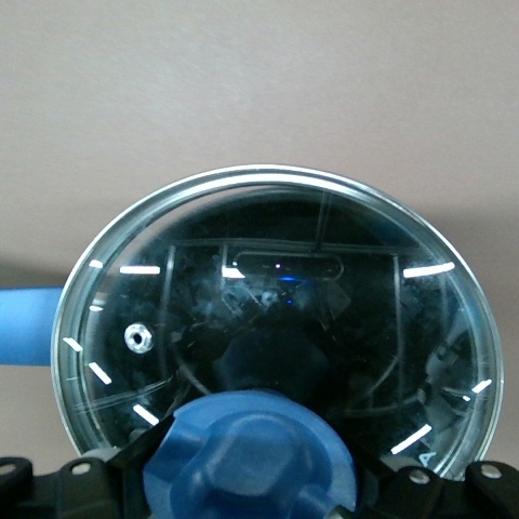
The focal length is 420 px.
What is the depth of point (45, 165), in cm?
23.8
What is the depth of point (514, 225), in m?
0.248
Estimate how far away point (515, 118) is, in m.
0.232
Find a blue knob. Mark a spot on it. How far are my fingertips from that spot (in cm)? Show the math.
Where the fingertips would meet: pixel (252, 422), depth: about 16.4 cm
Blue knob: pixel (249, 450), depth: about 11.5 cm
Ahead = object depth - fingertip depth = 11.5 - 16.4 = -4.9 cm
Right of the fingertips: about 0.2 cm
Down from the fingertips: about -1.1 cm
Total distance = sqrt(ahead^2 + right^2 + down^2) = sqrt((-4.9)^2 + 0.2^2 + (-1.1)^2) = 5.0 cm
